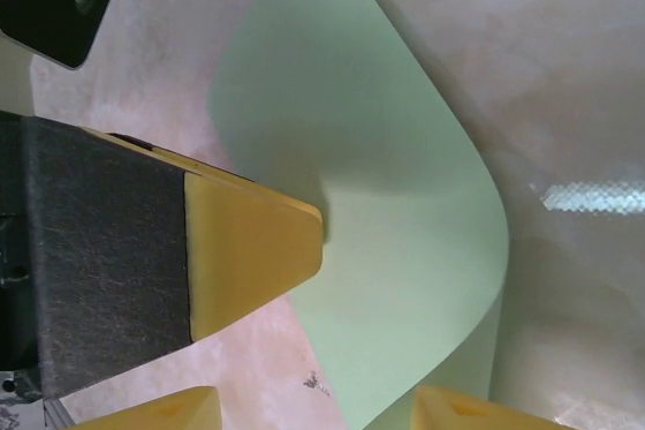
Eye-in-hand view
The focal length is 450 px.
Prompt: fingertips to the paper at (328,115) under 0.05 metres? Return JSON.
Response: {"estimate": false}

